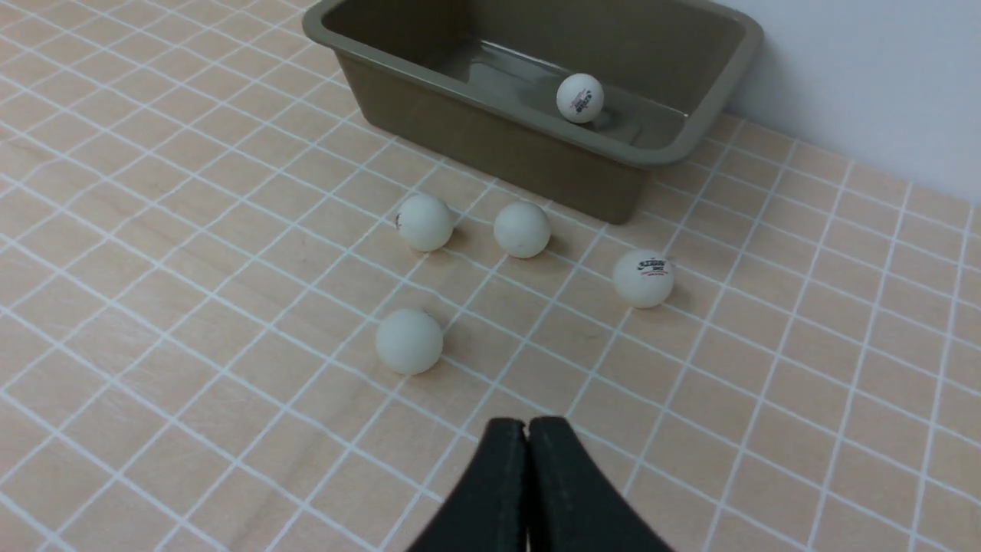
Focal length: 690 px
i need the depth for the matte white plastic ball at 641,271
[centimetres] 44.5 centimetres.
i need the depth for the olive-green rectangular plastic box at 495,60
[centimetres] 66.1 centimetres.
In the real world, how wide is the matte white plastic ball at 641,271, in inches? 1.5 inches.
